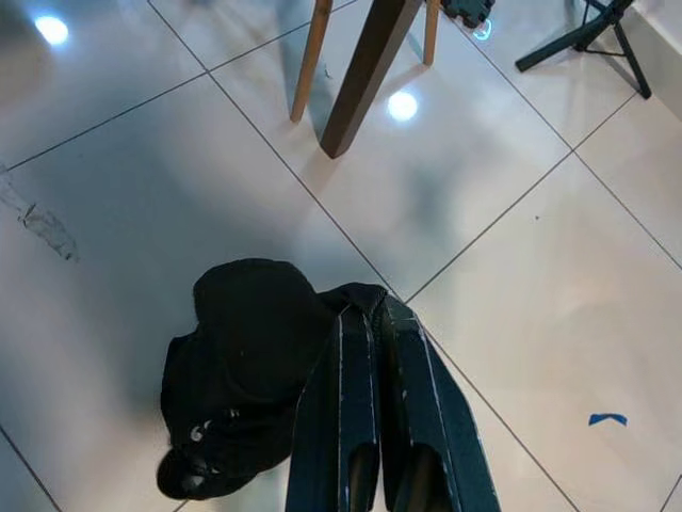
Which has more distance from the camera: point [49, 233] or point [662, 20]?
Point [662, 20].
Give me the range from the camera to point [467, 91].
101.1 cm.
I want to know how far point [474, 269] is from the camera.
87.3 cm.
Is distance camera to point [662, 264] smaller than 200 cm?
Yes.
